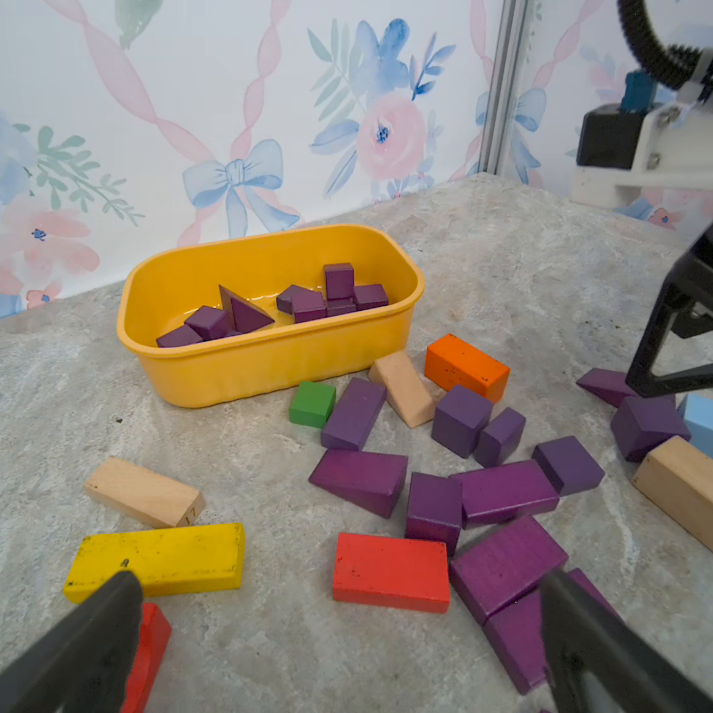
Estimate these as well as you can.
To centre the purple cube at (572, 471) in the shot, which way should the camera pan, left or right?
Right.
Counting objects from the left edge of the photo, would the yellow bar be counted before the red block at (388, 571)?
Yes.
Would a person facing the camera see the yellow bar to the left of the red block at (388, 571)?
No.
If only the left half of the picture were kept, would the part of the yellow bin at (200, 374) be cropped out?
No.
